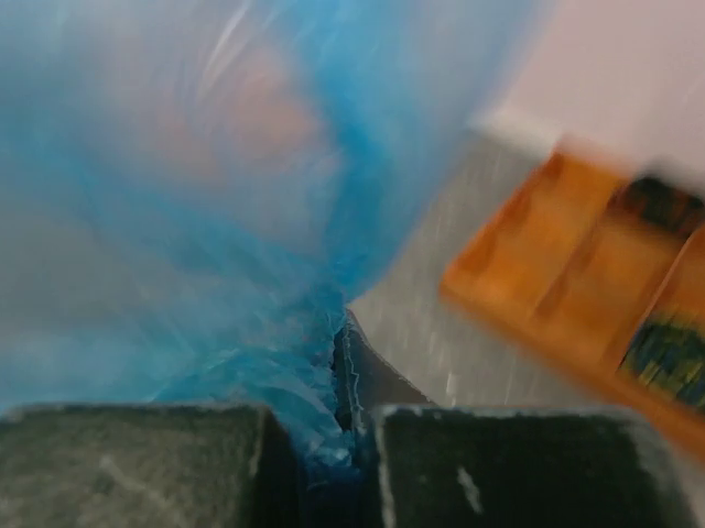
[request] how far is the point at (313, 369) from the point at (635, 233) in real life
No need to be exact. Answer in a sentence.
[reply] As the crow flies, the point at (635, 233) to the point at (313, 369) is 51 cm.
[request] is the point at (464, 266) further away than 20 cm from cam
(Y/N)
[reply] Y
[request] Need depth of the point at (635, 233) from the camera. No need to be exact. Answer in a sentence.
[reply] The distance between the lens and the point at (635, 233) is 50 cm.
